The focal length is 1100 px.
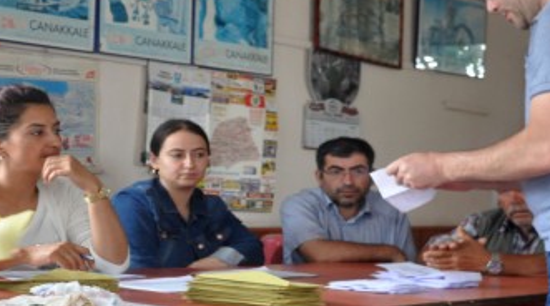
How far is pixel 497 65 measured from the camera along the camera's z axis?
23.3ft

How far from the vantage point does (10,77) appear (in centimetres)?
417

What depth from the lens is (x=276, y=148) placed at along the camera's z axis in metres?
5.45

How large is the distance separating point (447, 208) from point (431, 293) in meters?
3.99

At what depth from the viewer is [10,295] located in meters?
2.33

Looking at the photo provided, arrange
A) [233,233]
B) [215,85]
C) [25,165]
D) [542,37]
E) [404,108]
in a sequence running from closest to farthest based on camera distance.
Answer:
[542,37]
[25,165]
[233,233]
[215,85]
[404,108]

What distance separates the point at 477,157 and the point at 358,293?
754mm

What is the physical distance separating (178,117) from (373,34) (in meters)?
1.54

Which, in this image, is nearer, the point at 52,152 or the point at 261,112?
the point at 52,152

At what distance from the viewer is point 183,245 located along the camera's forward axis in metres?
3.76

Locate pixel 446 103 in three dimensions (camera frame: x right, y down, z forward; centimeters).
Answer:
(101, -29, 665)

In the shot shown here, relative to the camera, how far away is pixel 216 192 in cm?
509

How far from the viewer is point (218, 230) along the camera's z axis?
389 centimetres

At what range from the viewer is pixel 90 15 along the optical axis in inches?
176

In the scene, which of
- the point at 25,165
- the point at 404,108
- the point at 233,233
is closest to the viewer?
the point at 25,165

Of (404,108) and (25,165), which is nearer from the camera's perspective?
(25,165)

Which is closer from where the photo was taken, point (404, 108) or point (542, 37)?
point (542, 37)

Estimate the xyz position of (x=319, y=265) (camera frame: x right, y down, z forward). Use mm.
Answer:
(149, 374, 3668)

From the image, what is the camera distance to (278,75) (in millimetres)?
5462

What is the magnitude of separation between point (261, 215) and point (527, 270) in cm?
203

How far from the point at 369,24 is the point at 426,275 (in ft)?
9.95

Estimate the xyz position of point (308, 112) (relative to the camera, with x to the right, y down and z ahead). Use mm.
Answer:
(166, -205, 5609)

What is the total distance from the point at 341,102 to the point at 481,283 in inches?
107
